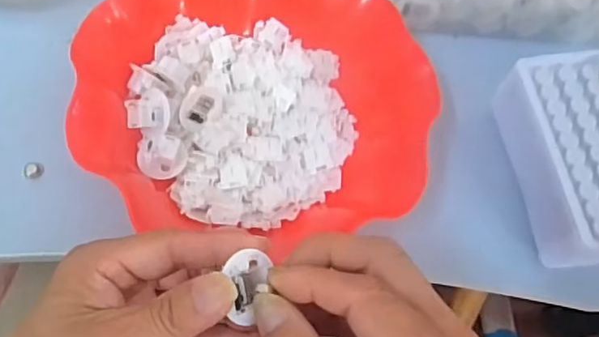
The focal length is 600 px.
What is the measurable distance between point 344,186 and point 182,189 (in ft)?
0.356

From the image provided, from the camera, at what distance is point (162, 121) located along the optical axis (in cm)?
38.4

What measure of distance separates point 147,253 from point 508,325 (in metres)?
0.974

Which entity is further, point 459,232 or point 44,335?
point 459,232

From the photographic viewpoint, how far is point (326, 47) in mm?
445

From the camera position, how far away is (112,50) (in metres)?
0.390

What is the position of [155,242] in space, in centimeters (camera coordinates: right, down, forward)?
(-6.4, 3.3, 25.9)

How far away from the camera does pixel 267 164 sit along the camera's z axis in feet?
1.369

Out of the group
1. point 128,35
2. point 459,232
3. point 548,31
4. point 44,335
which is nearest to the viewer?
point 44,335

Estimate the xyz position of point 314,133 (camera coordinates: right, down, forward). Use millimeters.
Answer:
(9, -24, 429)

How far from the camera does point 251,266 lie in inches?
10.45

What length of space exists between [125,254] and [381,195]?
193 mm

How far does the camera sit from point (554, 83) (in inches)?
16.58

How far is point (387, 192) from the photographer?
0.398 m

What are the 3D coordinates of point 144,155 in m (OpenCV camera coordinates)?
(-0.101, -0.008, 0.382)

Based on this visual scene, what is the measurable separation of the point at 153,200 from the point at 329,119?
0.456 ft

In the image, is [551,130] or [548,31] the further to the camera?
[548,31]

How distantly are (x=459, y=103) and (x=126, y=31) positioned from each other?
0.251 meters

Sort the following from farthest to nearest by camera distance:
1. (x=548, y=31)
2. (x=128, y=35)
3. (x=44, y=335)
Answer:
1. (x=548, y=31)
2. (x=128, y=35)
3. (x=44, y=335)

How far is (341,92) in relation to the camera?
444 mm

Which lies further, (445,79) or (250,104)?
(445,79)

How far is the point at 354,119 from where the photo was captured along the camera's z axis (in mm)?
437

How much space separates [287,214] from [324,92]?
0.098 m
